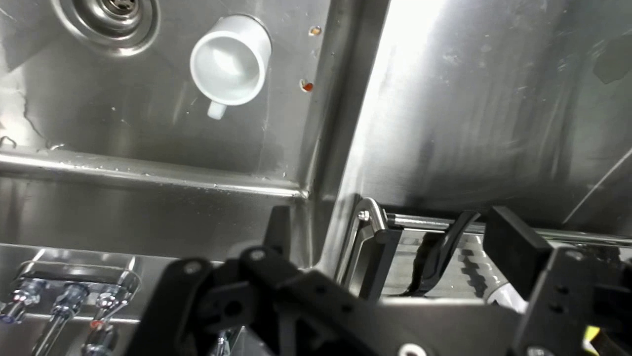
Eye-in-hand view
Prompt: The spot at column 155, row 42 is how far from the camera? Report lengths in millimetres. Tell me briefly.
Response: Depth: 471 mm.

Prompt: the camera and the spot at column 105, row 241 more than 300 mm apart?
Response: yes

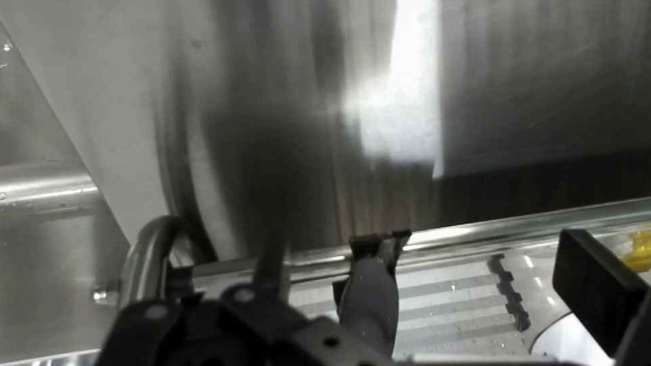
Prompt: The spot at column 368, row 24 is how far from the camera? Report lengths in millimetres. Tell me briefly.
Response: Depth: 185 mm.

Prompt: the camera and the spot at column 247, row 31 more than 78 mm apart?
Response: yes

